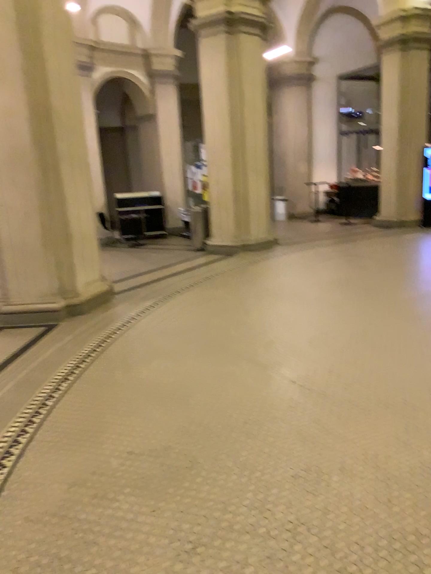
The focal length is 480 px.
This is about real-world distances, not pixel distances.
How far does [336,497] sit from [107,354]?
248cm

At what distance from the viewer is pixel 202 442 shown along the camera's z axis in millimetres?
2748

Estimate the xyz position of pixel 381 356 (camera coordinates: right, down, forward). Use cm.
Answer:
(132, 60, 378)

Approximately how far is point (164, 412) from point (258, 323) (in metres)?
1.72

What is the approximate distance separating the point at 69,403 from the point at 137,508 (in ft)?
4.22

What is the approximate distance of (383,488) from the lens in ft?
7.38

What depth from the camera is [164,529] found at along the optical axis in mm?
2104

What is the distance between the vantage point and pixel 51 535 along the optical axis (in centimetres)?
210

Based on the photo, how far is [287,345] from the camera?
4.09 m

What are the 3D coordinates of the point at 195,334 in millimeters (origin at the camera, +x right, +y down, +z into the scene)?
(-181, 502, 4477)

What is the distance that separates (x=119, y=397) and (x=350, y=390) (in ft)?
5.27

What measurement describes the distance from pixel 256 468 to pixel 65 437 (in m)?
1.20

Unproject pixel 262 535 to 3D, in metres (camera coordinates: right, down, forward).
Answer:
(0.21, 1.09, 2.04)

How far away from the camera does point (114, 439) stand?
2.83 metres

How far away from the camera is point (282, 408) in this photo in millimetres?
3064

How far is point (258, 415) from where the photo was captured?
3.00m

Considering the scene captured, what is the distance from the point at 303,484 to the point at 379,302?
2951mm

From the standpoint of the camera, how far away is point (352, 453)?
8.34 feet
